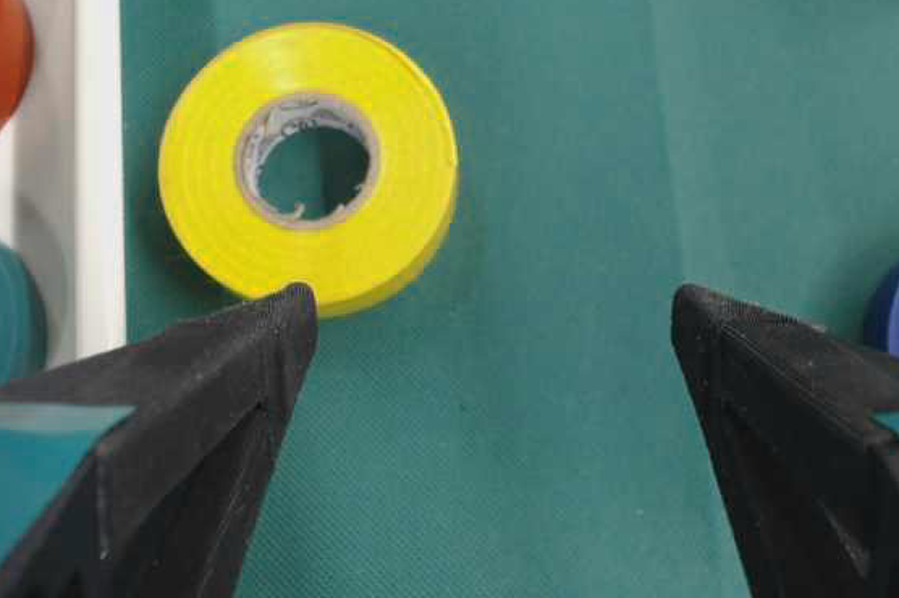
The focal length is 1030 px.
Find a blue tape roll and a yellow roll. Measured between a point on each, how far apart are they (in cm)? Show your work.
Blue tape roll: pixel (2, 335), depth ≈ 23.9 cm
Yellow roll: pixel (290, 80), depth ≈ 25.9 cm
Gap across the image ≈ 9.0 cm
Depth gap = 25.9 − 23.9 = 2.0 cm
Straight-line distance = √(gap across the image² + depth gap²) = √(9.0² + 2.0²) = 9.2 cm
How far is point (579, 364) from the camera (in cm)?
25.9
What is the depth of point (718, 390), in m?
0.146
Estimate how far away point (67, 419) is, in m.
0.101
